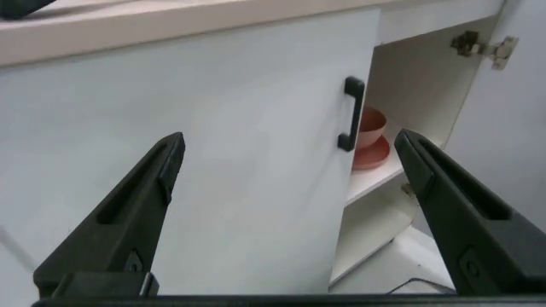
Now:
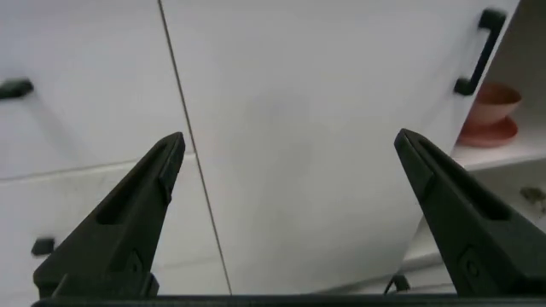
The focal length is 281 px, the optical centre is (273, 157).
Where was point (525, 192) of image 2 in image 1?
[406, 188]
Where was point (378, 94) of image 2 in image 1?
[271, 172]
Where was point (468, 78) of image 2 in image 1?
[347, 134]
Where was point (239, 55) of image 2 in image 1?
[97, 190]
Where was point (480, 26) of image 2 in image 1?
[346, 92]
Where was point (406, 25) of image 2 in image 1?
[282, 107]
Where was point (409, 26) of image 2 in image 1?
[285, 108]
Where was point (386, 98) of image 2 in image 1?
[280, 172]
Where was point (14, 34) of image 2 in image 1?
out of view
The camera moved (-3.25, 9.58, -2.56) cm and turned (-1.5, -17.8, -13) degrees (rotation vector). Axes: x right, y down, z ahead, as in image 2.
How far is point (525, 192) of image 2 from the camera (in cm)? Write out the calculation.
Match in image 1: (406, 188)
Lens distortion: small
Without the rotation = (406, 188) rotated by (1.5, 17.8, 13) degrees = (521, 234)
Parallax in y = 234 - 192 = 42 px
Pixels from centre = 234 - 157 = 77 px
Depth = (focal length * move down - pixels from centre * move ahead) / parallax = (281 * 9.58 - 77 * (-2.56)) / 42 = (2691.98 - (-197.12)) / 42 = 2889.1 / 42 = 68.8 cm
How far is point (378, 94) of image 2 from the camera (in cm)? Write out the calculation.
Match in image 1: (271, 172)
Lens distortion: small
Without the rotation = (271, 172) rotated by (1.5, 17.8, 13) degrees = (357, 175)
Parallax in y = 175 - 94 = 81 px
Pixels from centre = 175 - 157 = 18 px
Depth = (focal length * move down - pixels from centre * move ahead) / parallax = (281 * 9.58 - 18 * (-2.56)) / 81 = (2691.98 - (-46.08)) / 81 = 2738.06 / 81 = 33.8 cm
